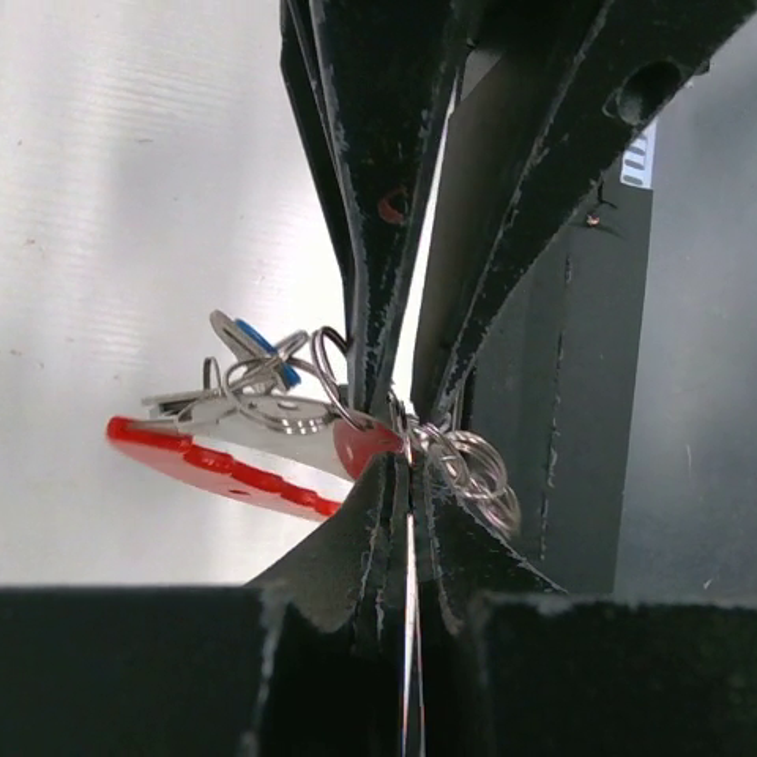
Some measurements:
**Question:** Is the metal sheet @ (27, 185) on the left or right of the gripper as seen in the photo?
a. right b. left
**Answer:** b

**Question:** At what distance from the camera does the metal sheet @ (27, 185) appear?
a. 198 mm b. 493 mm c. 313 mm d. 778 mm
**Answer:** c

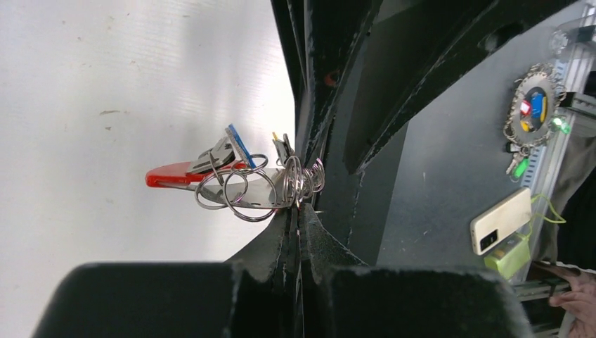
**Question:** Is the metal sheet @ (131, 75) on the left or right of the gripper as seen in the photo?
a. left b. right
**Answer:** a

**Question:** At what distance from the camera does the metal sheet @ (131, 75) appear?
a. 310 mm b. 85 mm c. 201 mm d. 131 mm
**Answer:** a

